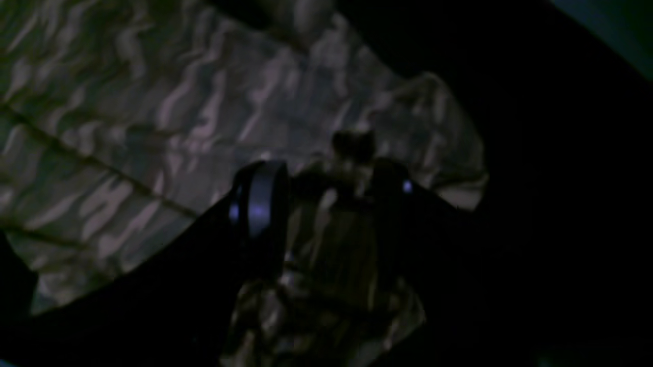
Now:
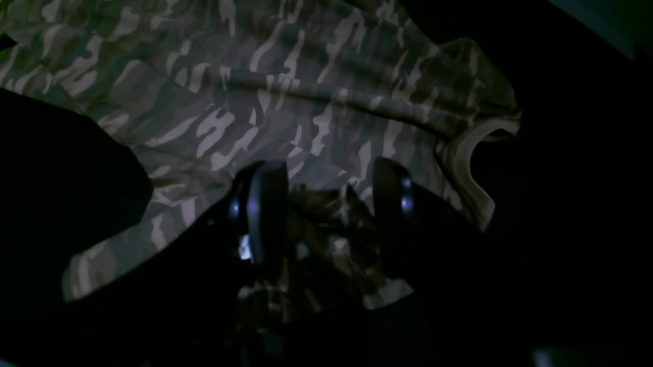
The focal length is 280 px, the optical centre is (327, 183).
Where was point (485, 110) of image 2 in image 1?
[447, 170]
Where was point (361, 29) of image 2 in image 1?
[294, 72]
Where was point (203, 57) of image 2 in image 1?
[97, 110]
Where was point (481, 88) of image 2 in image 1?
[441, 146]
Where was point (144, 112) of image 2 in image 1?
[21, 187]
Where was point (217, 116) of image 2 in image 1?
[110, 187]
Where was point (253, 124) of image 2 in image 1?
[157, 193]
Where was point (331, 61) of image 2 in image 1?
[258, 110]
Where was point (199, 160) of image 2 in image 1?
[84, 245]
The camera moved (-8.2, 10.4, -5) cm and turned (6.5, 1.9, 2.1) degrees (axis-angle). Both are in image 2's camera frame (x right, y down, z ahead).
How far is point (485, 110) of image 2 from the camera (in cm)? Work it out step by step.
Match in image 1: (447, 170)
Lens distortion: small
Without the rotation = (447, 170) rotated by (-6.5, -1.9, -2.1) degrees = (436, 198)
Disparity in y = 198 - 110 = 88 px
Pixels from centre = 198 - 183 = 15 px
Depth = (focal length * move down - pixels from centre * move ahead) / disparity = (280 * 10.4 - 15 * (-5)) / 88 = (2912 - (-75)) / 88 = 2987 / 88 = 33.9 cm
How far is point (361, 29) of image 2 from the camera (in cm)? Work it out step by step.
Match in image 1: (294, 72)
Lens distortion: small
Without the rotation = (294, 72) rotated by (-6.5, -1.9, -2.1) degrees = (283, 108)
Disparity in y = 108 - 29 = 79 px
Pixels from centre = 108 - 183 = -75 px
Depth = (focal length * move down - pixels from centre * move ahead) / disparity = (280 * 10.4 - (-75) * (-5)) / 79 = (2912 - 375) / 79 = 2537 / 79 = 32.1 cm
